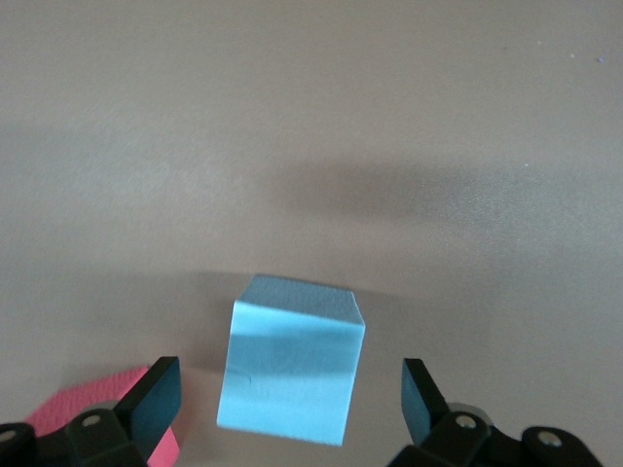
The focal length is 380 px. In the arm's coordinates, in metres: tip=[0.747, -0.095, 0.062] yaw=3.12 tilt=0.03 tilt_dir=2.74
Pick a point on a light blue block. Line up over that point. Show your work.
Light blue block: pixel (297, 331)
Going straight down, the gripper lands at: (291, 372)
Error right in the image ~ 0.003 m
Error up in the image ~ 0.019 m
Image right, in the arm's axes = (cos(yaw), sin(yaw)) = (cos(3.12), sin(3.12)) = (-1.000, 0.022)
Image up, in the arm's axes = (-sin(yaw), cos(yaw)) = (-0.022, -1.000)
Move = error right * image right + error up * image up = 0.003 * (-1.000, 0.022) + 0.019 * (-0.022, -1.000) = (-0.003, -0.019) m
Goal = tip + move = (0.747, -0.095) + (-0.003, -0.019) = (0.744, -0.114) m
Length of the move = sqrt((-0.003)**2 + (-0.019)**2) = 0.019 m
Lined up before the move (within 0.02 m)? 0.019 < 0.02, so yes
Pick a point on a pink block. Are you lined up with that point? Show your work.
Pink block: pixel (70, 401)
Going straight down, the gripper lands at: (291, 372)
Error right in the image ~ -0.131 m
Error up in the image ~ -0.036 m
Image right, in the arm's axes = (cos(yaw), sin(yaw)) = (cos(3.12), sin(3.12)) = (-1.000, 0.022)
Image up, in the arm's axes = (-sin(yaw), cos(yaw)) = (-0.022, -1.000)
Move = error right * image right + error up * image up = -0.131 * (-1.000, 0.022) + (-0.036) * (-0.022, -1.000) = (0.132, 0.033) m
Goal = tip + move = (0.747, -0.095) + (0.132, 0.033) = (0.879, -0.062) m
Length of the move = sqrt(0.132**2 + 0.033**2) = 0.136 m
Lined up (within 0.02 m)? 0.136 >= 0.02, so no
